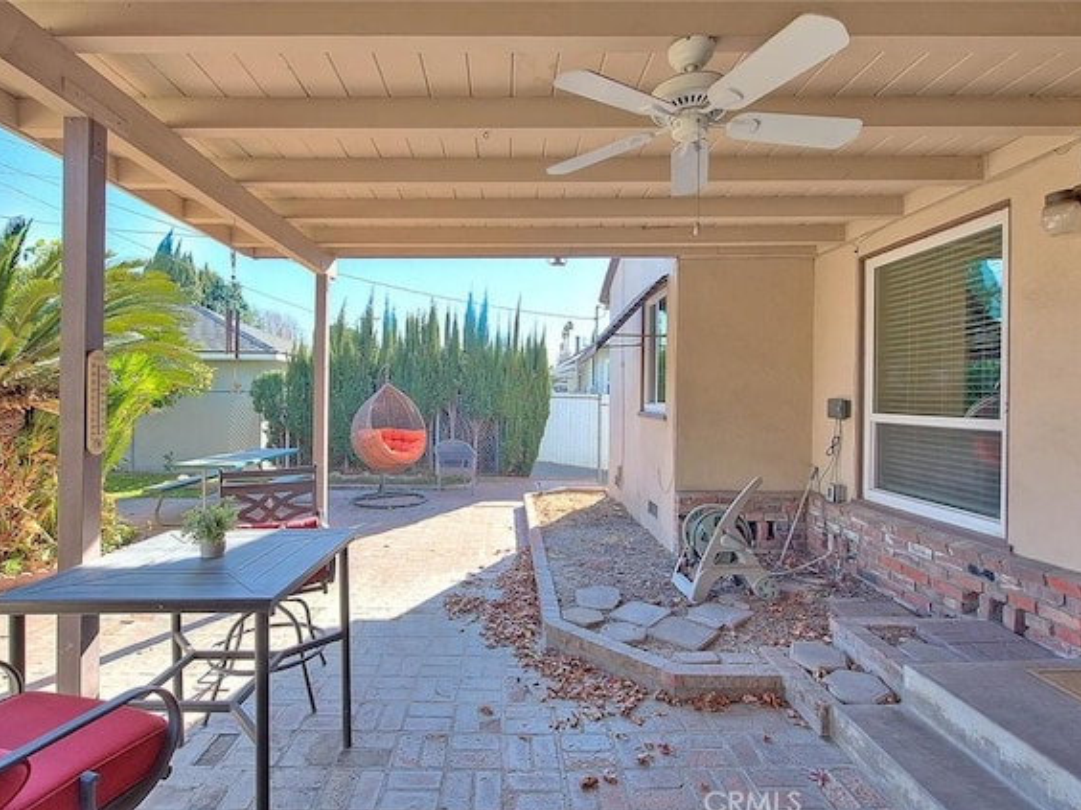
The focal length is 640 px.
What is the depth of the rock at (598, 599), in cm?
435.2
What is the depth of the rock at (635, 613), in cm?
402.7
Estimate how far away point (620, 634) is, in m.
3.701
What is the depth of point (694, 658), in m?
3.319
